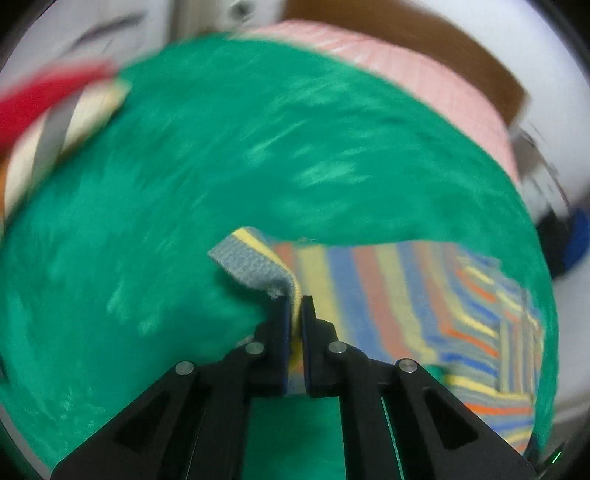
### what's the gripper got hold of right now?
it's pinching one end of a piece of striped, multicoloured clothing.

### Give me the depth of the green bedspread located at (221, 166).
The depth is 21.5 centimetres.

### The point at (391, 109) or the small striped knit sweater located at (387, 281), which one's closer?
The closer one is the small striped knit sweater located at (387, 281).

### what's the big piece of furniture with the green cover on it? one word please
bed

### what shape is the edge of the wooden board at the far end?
its top edge is curved like an arch.

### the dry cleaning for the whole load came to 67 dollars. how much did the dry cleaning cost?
67 dollars

